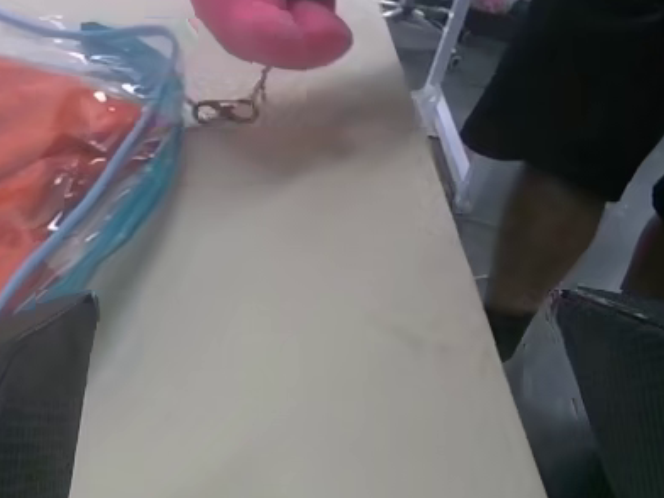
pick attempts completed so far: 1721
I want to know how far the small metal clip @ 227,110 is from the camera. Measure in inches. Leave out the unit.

13.5

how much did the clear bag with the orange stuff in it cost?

can't tell from the photo

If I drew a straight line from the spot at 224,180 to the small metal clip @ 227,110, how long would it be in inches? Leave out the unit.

2.6

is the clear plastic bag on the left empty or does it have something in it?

it has something in it

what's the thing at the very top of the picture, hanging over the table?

a pink object with a small metal clasp

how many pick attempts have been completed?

1721 pick attempts

